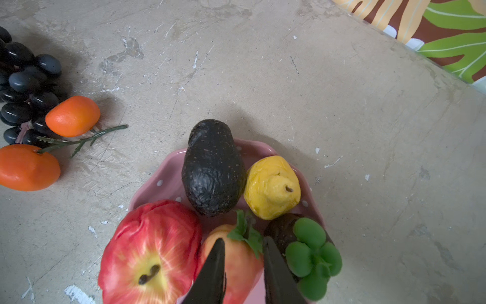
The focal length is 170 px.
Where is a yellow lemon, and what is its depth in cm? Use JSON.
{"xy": [272, 188], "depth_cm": 13.8}
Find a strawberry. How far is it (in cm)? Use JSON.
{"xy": [237, 260], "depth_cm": 11.9}
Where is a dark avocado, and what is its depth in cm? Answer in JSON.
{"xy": [213, 168], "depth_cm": 13.5}
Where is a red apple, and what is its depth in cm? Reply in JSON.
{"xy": [150, 252], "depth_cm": 10.7}
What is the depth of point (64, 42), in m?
0.215
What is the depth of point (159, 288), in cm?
10.8
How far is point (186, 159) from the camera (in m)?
0.141
